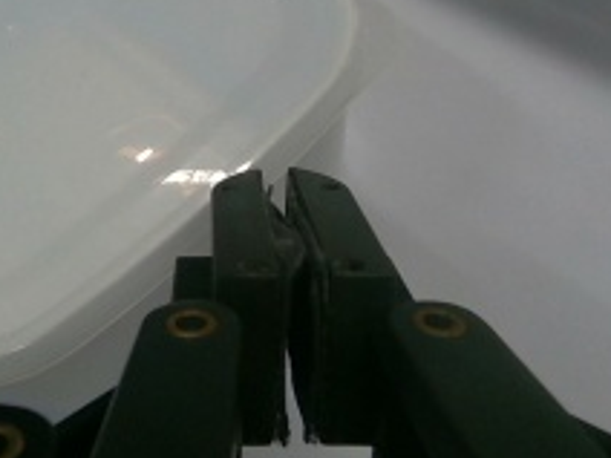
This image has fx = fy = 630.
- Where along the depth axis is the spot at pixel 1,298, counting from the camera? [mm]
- ~161 millimeters
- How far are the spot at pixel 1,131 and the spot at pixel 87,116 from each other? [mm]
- ~28 millimeters
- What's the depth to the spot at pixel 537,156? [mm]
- ~178 millimeters
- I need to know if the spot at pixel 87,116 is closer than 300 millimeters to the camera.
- yes
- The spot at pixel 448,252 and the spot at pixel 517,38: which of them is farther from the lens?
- the spot at pixel 517,38
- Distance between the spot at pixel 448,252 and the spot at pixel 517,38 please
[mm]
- ~73 millimeters
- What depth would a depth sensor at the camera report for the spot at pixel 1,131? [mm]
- ~182 millimeters
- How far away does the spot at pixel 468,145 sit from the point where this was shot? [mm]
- ~180 millimeters
